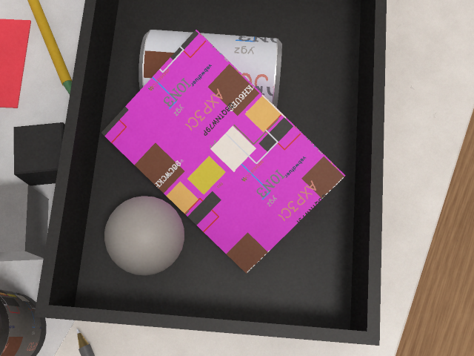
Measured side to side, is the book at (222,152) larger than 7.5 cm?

yes

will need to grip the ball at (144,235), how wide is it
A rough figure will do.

6 cm

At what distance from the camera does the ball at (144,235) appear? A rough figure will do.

48 cm

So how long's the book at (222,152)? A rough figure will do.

17 cm

